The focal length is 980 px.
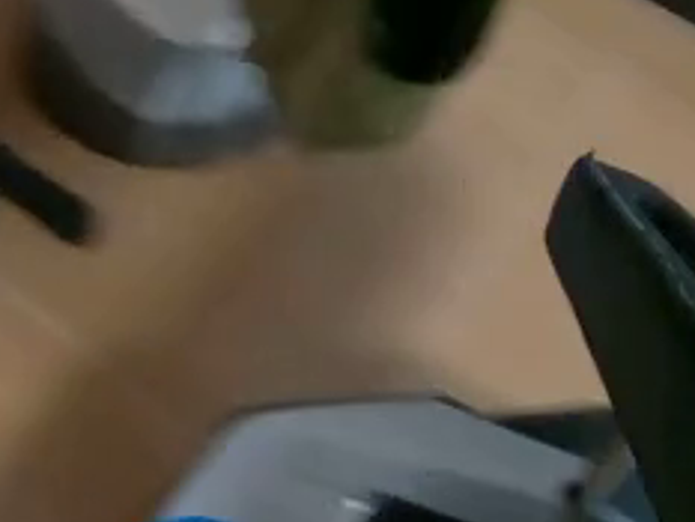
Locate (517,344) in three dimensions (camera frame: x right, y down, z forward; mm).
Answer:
(169, 88, 1104)

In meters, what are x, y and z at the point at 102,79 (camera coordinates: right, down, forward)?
(-0.228, -0.170, 0.880)

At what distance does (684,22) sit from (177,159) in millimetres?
767

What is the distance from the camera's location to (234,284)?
103.2cm

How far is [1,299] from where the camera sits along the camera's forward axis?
3.085 ft

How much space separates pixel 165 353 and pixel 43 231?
0.184 meters

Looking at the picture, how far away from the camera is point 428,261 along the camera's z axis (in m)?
1.122

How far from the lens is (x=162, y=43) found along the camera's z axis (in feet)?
2.557

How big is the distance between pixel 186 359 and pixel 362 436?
34.8 cm

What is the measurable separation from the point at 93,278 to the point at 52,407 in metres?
0.146

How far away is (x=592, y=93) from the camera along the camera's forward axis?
1.315 m

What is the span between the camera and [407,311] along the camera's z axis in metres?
1.082

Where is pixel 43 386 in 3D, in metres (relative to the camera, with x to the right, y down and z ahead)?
(-0.296, 0.123, 0.915)

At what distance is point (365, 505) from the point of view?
660 mm

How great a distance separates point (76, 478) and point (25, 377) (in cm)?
11.2

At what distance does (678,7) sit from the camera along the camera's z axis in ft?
4.647

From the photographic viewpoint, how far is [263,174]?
110.8 centimetres
